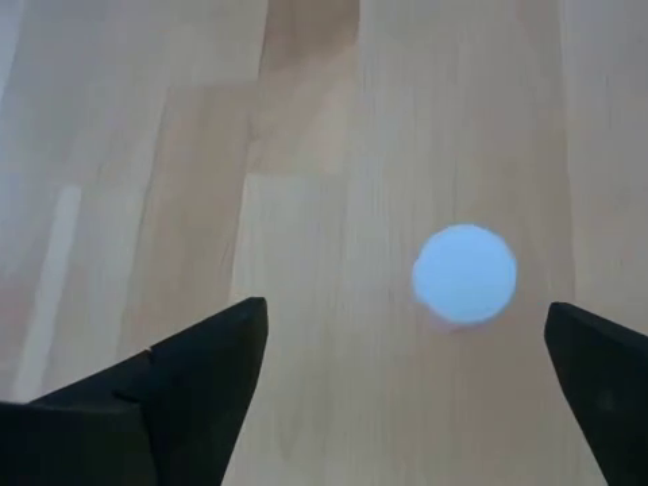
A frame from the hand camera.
1. From where this photo was taken, how far away is the spot at pixel (496,438)?
15.3 cm
2. How far away from the viewer does the spot at pixel (150,111) sit?
22.5 cm
3. Find the depth of the spot at pixel (506,131).
18.0 cm
4. How far is the spot at pixel (88,116) from me, looking through this camera?
23.3 cm
5. please estimate depth for the spot at pixel (326,101)
20.4 cm
6. Less than 9.5 cm from the camera: is that where the spot at pixel (11,211) is? (Y/N)
N
7. What distance separates the spot at pixel (158,235) from the camera?
20.6 cm
